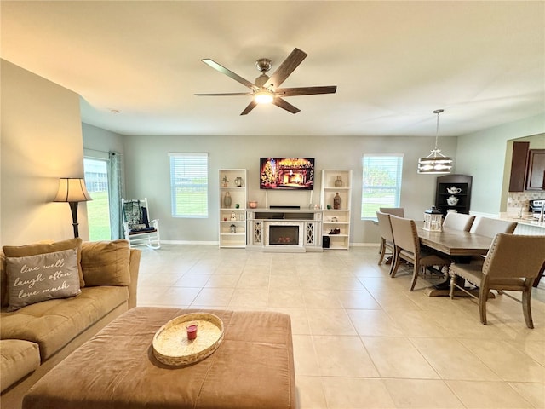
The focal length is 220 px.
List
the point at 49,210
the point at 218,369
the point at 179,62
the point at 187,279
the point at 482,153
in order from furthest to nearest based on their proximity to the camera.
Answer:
1. the point at 482,153
2. the point at 187,279
3. the point at 49,210
4. the point at 179,62
5. the point at 218,369

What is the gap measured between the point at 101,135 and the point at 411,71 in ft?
17.1

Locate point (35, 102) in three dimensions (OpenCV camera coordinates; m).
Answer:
(-2.43, -1.04, 2.25)

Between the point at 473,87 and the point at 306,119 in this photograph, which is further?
the point at 306,119

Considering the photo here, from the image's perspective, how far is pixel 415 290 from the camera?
2990mm

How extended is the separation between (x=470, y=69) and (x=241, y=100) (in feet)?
7.94

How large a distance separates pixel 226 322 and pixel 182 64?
2.22 meters

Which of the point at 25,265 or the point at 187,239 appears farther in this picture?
the point at 187,239

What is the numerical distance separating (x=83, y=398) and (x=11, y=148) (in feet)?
7.78

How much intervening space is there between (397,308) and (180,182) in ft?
15.5

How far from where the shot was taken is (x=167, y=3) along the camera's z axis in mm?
1366

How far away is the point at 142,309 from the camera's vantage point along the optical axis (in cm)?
162

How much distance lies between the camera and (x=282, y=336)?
1.35 m

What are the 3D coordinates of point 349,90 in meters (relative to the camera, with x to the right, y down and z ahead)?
(0.90, -1.32, 2.56)

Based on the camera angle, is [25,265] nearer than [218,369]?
No

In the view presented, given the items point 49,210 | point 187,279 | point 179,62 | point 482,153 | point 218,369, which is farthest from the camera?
point 482,153

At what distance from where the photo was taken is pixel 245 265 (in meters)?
3.88

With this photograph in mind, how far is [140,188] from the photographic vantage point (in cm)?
510

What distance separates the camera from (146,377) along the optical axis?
1.05 m

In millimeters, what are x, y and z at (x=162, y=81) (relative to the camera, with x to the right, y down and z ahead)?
(-1185, -1322, 2367)

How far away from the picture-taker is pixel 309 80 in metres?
2.33

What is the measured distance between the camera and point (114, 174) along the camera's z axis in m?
4.55

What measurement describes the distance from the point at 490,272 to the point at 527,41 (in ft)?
6.51
